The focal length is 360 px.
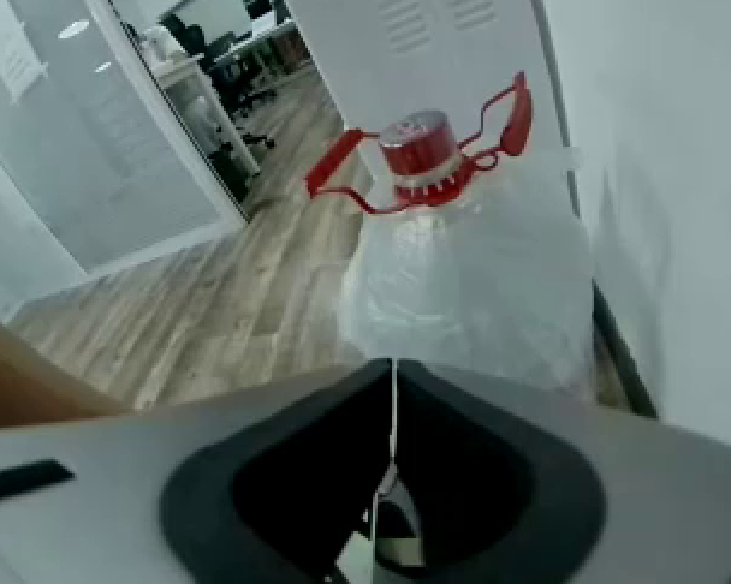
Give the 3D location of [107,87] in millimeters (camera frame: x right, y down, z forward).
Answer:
(-1060, -741, 1136)

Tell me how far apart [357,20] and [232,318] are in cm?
98.6

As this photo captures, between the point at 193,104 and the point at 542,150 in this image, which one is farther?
the point at 193,104

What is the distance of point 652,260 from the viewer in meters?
0.289

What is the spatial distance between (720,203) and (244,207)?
182.2 cm

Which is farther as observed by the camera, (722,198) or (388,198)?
(388,198)

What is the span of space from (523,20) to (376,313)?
14.17 inches

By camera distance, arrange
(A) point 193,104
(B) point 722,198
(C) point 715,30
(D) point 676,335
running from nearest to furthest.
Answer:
(C) point 715,30 < (B) point 722,198 < (D) point 676,335 < (A) point 193,104

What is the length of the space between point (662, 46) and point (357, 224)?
1089 mm

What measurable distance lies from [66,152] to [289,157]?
118.5 centimetres

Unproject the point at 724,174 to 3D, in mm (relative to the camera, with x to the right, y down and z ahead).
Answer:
(205, -53, 144)

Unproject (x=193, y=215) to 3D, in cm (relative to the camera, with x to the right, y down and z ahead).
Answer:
(-79.1, -32.1, 157.1)

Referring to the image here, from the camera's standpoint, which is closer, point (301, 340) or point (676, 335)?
point (676, 335)

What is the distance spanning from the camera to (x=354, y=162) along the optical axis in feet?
5.143

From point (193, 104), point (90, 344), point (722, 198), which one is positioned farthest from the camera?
point (193, 104)

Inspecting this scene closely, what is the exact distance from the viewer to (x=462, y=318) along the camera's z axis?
0.286 metres

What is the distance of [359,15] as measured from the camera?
0.331 m

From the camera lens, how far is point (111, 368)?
1252 millimetres

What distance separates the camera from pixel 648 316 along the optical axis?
343 millimetres

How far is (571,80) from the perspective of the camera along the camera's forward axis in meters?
0.326

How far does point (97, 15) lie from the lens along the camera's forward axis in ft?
3.017

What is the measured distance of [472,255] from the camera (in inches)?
11.04

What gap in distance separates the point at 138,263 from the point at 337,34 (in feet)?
6.388
